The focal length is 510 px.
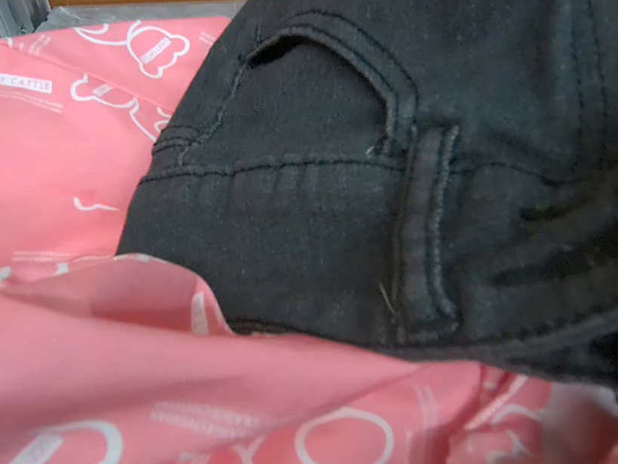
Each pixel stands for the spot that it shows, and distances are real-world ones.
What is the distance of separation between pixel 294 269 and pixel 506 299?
5.6 centimetres

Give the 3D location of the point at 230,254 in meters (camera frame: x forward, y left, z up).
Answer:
(0.155, 0.025, -0.006)

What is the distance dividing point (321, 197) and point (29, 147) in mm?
151

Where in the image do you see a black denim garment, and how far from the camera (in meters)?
[482,122], 0.136 meters

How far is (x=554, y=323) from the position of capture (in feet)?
0.321

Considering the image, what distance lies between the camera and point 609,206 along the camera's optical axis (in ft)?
0.327

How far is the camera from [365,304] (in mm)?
126

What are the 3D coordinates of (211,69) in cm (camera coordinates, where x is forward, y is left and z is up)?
(20.9, 4.2, 6.4)

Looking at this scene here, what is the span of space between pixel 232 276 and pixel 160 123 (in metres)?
0.117

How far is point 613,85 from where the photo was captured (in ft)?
0.427

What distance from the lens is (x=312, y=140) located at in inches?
6.25

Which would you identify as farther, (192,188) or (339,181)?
(192,188)

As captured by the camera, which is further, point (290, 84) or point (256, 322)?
point (290, 84)

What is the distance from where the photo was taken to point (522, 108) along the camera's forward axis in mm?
135

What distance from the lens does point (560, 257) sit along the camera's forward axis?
10.4 centimetres

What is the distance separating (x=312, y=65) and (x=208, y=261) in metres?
0.073

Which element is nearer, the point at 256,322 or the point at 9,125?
the point at 256,322

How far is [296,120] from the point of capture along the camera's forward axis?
6.81 inches
